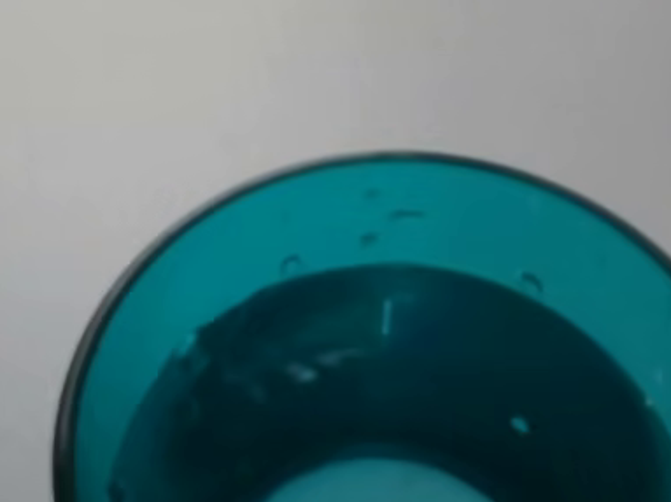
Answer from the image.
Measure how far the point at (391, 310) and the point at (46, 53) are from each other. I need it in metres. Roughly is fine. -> 0.17 metres.
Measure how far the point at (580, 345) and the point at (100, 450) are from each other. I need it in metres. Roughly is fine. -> 0.06 metres.
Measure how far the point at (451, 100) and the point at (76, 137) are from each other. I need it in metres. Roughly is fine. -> 0.09 metres.
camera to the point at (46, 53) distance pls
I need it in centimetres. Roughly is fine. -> 28 centimetres.
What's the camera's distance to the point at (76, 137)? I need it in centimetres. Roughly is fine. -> 26 centimetres.
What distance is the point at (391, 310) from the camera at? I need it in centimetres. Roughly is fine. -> 14 centimetres.
